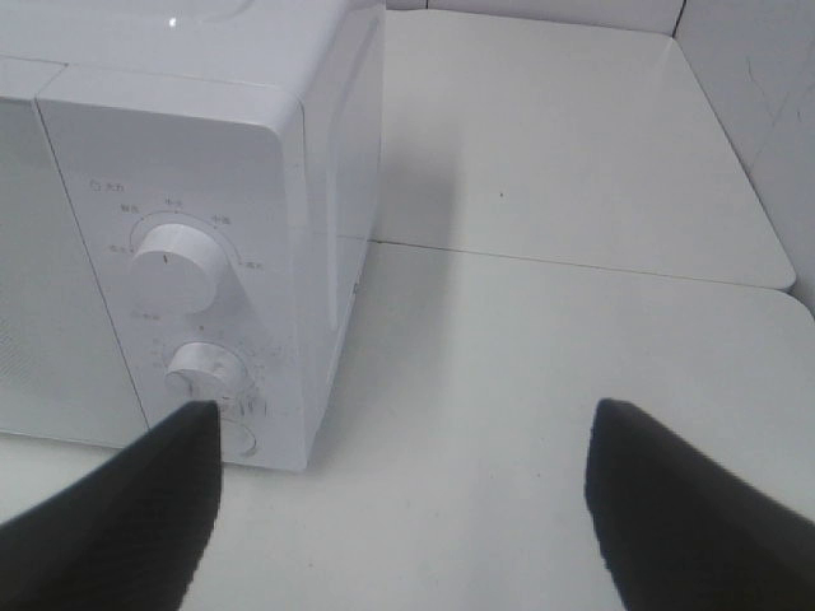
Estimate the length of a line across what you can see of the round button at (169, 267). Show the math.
Real size ~ 3.4 cm
Edges: (136, 254), (217, 287)
Apparent size = sqrt((217 - 136)**2 + (287 - 254)**2) = 87 px
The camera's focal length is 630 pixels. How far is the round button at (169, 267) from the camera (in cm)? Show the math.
Distance = focal length * real size / apparent size = 630 * 3.4 / 87 = 24.6 cm
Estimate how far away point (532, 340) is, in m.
0.507
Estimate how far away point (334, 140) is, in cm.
33.7
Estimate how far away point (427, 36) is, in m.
0.951
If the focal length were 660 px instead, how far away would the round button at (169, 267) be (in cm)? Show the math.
Distance = focal length * real size / apparent size = 660 * 3.4 / 87 = 25.8 cm
